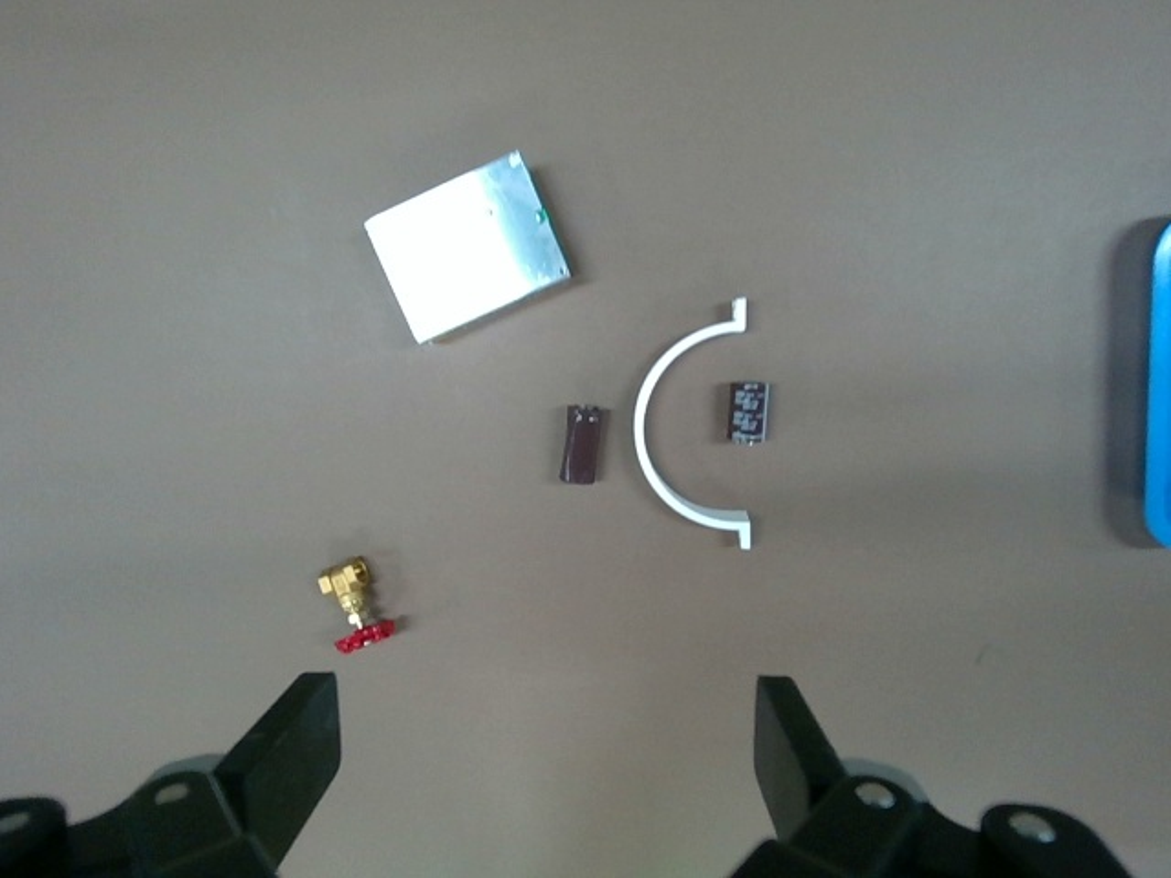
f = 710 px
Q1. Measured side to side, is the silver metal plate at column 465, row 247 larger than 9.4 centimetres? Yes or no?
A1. yes

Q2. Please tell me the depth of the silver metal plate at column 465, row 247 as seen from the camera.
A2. 53.7 centimetres

